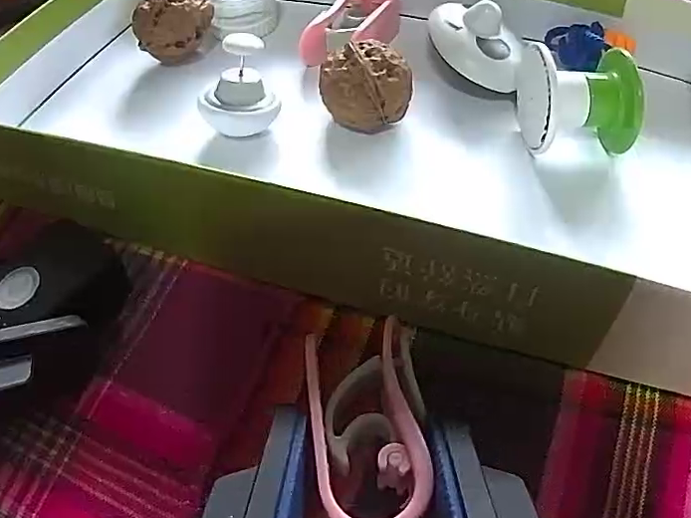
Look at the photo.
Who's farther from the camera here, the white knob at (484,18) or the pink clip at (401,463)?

My answer is the white knob.

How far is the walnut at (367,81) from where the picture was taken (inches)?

Maybe 6.8 inches.

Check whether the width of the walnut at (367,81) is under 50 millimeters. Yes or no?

yes

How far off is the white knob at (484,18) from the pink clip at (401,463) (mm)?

Looks like 148 millimeters.

